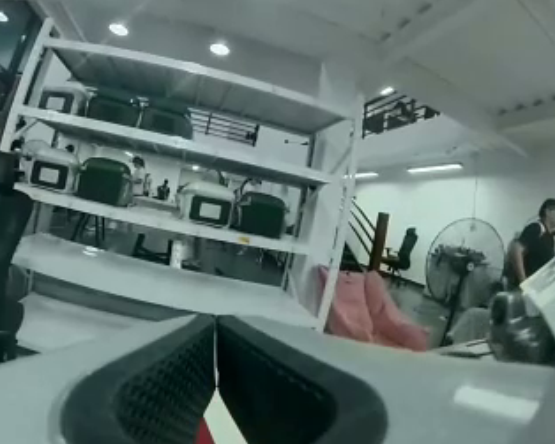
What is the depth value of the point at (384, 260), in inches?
I'd say 226.6 in.
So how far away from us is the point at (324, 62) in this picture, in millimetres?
2238 mm or so.
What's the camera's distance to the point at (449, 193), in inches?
Estimated at 196.8 in.
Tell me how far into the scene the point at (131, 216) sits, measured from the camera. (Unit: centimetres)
The depth is 119.9 cm.
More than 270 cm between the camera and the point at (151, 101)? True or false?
false
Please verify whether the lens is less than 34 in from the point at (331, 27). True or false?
false
